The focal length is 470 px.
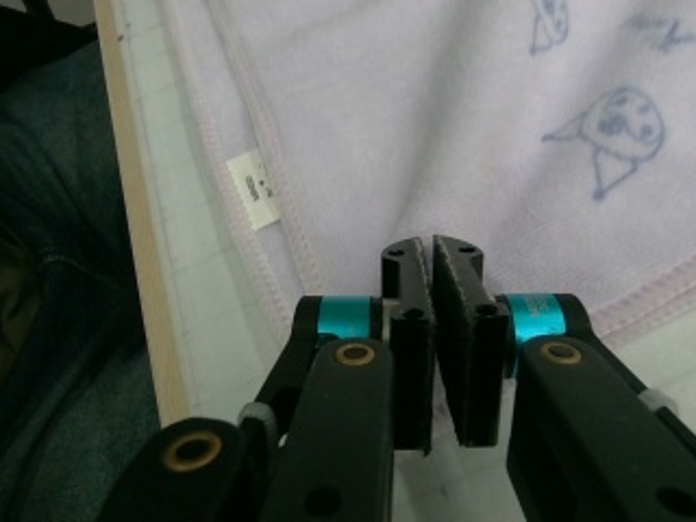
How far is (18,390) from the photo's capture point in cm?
25.2

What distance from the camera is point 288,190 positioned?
144 millimetres

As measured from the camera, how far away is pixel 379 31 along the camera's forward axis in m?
0.165

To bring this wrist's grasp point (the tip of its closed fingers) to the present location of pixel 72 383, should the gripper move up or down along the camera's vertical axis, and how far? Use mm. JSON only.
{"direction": "down", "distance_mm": 59}

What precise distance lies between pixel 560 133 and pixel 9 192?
32.0 centimetres

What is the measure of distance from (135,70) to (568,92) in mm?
155

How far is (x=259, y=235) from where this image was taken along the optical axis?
0.137 meters

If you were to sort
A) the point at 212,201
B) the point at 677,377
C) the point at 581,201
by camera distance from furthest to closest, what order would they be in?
the point at 212,201, the point at 581,201, the point at 677,377

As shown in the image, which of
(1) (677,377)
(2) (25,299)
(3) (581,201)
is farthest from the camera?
(2) (25,299)

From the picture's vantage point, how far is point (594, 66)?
14.0 centimetres

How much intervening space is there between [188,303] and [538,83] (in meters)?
0.121

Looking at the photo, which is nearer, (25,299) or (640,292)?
(640,292)

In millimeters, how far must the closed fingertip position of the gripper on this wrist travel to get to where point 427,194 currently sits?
34

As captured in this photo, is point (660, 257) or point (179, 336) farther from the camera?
point (179, 336)

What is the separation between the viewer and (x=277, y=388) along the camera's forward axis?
2.87 inches

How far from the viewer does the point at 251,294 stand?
0.128 m

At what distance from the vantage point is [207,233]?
140 mm

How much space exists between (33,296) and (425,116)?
0.816 ft

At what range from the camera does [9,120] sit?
12.67 inches

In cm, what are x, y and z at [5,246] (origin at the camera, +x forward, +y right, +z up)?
(28.1, -19.5, 0.8)

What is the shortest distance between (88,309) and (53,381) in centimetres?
4.4

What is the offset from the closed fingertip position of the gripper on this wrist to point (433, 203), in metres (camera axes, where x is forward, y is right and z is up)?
(0.020, 0.008, 0.023)

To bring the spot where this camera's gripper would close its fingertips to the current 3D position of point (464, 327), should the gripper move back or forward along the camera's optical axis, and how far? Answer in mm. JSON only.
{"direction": "back", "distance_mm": 34}

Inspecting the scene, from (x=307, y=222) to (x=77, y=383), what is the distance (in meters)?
0.196

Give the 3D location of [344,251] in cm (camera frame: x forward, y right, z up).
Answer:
(13.4, -0.1, 0.3)

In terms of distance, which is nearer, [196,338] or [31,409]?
[196,338]

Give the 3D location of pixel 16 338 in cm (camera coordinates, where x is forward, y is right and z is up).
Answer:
(26.2, -17.6, -4.1)
